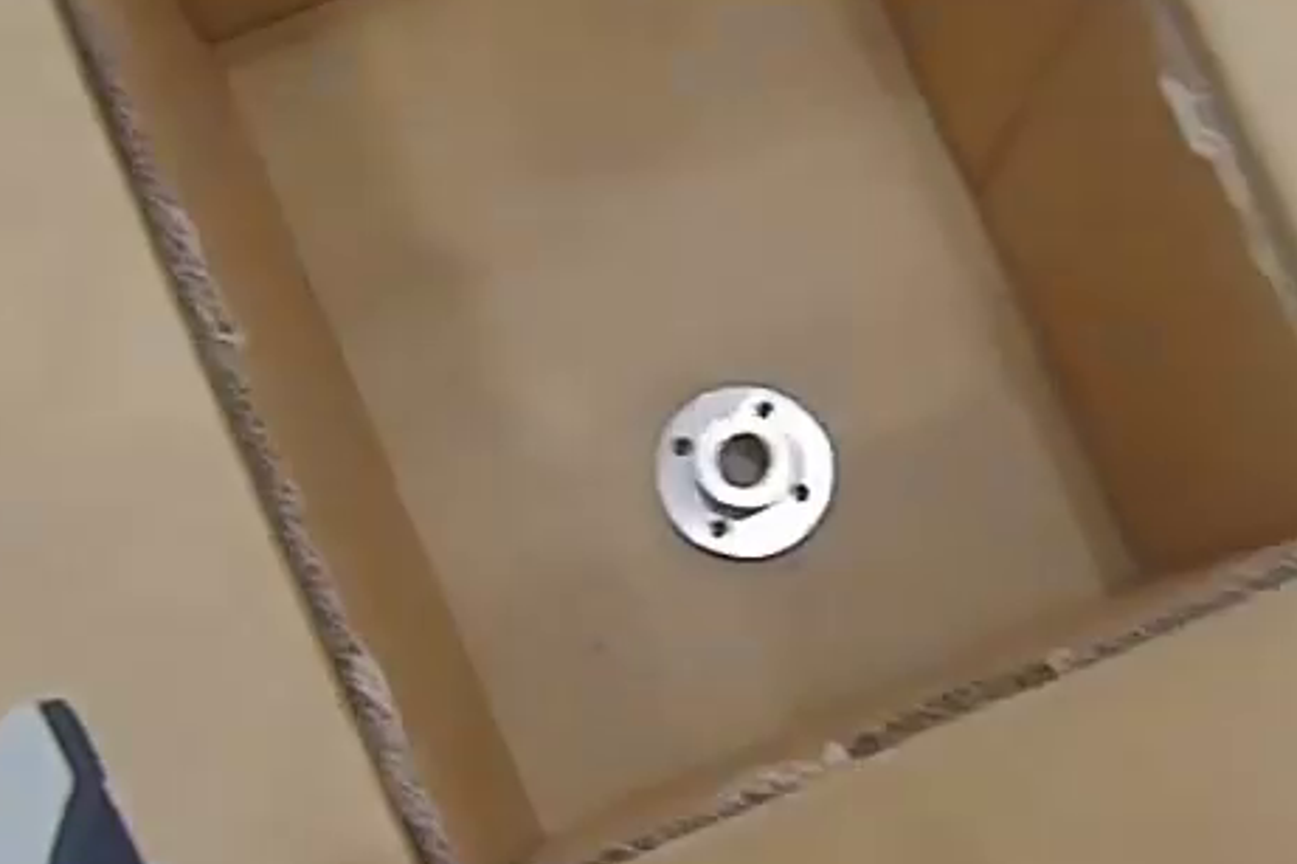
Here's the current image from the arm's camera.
Q1. How wide must the gripper open to fit around the flange at x=744, y=465 in cm?
A1. 5.8

Q2. Taking depth into account, what's the distance between the flange at x=744, y=465 and the box at x=1019, y=122 in cm?
A2. 13.7

Q3. Estimate the distance from the camera to the box at x=1019, y=122. Report lengths in cm.
A3. 40.4

Q4. Camera distance of the flange at x=744, y=465 in cm?
A4. 43.8

